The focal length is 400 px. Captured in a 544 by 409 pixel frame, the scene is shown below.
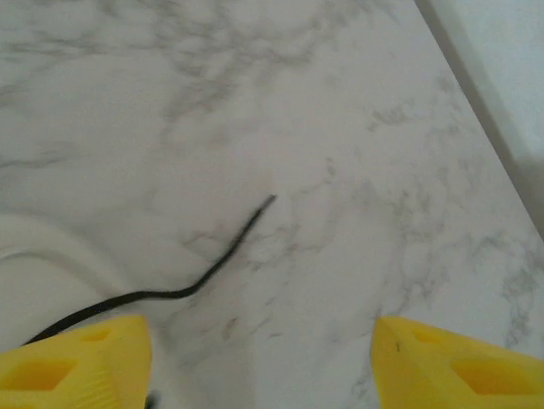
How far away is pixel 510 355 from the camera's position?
0.236 ft

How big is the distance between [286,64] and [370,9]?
159mm

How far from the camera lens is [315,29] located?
0.356 m

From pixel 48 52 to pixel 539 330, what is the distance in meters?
0.531

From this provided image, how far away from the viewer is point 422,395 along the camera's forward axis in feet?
0.224

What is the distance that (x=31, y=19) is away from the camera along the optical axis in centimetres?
21.5

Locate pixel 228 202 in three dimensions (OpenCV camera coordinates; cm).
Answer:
(-2.9, -0.1, 25.7)

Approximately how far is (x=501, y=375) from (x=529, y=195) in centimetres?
55.9

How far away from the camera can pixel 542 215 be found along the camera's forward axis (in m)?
0.543

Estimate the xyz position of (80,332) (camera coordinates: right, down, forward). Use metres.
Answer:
(-0.039, 0.026, 0.079)

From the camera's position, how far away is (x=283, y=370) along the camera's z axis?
0.249m

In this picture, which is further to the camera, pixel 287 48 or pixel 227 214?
pixel 287 48

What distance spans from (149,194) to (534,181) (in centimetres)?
52.2

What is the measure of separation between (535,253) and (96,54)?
0.517m

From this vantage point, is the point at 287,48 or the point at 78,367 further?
the point at 287,48

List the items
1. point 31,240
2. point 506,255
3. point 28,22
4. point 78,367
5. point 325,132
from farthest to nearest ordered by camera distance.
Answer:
point 506,255 > point 325,132 > point 28,22 > point 31,240 > point 78,367

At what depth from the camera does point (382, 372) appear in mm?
88

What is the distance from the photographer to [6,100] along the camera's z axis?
7.76 inches

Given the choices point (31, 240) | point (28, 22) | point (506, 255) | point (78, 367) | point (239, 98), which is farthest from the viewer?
point (506, 255)

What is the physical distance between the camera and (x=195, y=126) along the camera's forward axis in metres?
0.259

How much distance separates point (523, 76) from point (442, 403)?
1.787 feet

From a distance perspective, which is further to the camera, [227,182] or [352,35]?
[352,35]

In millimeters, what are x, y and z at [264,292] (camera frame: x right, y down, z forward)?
(-5, 57, 255)
